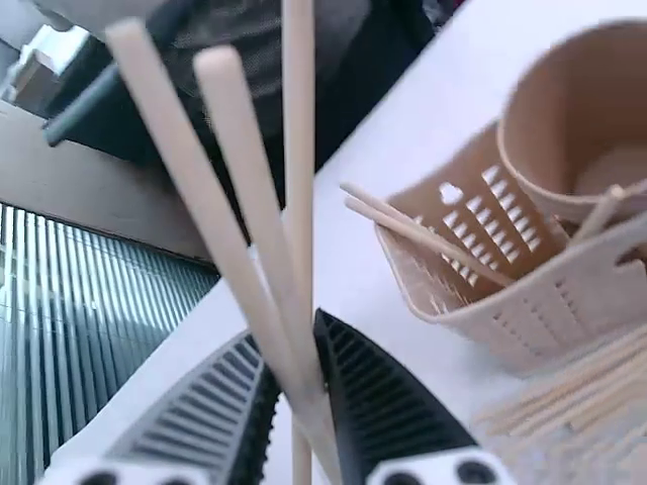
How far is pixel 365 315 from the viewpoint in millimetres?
407

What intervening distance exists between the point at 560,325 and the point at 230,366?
19.8 cm

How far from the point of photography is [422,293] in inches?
8.90

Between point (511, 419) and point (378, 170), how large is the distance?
0.25 m

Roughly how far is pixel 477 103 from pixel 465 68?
0.05 m

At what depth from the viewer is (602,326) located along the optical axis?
0.902 feet

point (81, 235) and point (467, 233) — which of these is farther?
point (81, 235)

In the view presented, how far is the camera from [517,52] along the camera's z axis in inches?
15.98

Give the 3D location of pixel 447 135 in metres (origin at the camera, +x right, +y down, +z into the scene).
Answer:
(0.114, -0.100, 0.420)

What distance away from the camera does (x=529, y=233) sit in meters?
0.29

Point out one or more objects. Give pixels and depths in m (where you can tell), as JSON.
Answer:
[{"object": "perforated basket", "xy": [526, 303], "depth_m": 0.217}, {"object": "paper cup", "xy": [590, 112]}]

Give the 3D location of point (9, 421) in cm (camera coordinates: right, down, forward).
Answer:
(-45.8, 25.9, 66.4)

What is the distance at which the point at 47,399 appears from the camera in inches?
28.49

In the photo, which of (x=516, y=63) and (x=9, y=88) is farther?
(x=9, y=88)

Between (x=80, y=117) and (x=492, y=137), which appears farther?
(x=80, y=117)

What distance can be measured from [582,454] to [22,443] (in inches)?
28.11

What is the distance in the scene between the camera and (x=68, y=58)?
1197 millimetres

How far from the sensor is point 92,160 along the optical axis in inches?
46.29
